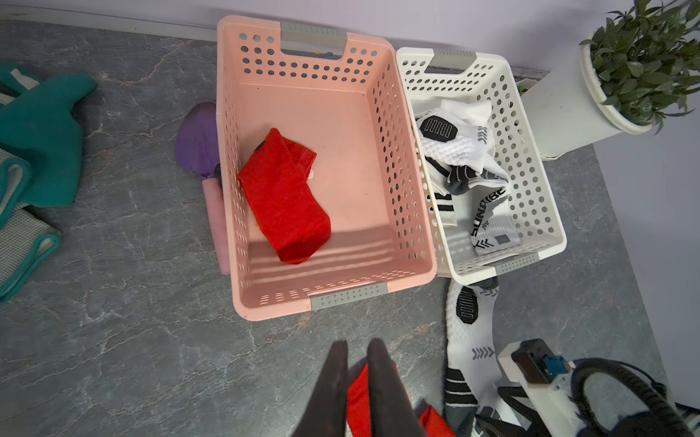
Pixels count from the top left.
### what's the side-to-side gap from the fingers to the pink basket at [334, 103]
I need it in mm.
It comes to 28 mm to the left.

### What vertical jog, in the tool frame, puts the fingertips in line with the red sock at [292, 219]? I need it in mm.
It's 50 mm down in the gripper's frame.

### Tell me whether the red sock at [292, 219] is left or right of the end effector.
Going by the photo, left.

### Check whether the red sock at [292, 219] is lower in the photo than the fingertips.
No.

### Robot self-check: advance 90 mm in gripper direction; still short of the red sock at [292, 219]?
yes

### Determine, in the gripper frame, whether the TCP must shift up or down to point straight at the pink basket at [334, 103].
Go up.

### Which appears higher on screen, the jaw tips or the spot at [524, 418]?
The jaw tips are higher in the image.

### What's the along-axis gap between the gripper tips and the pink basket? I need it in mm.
Close to 341 mm.

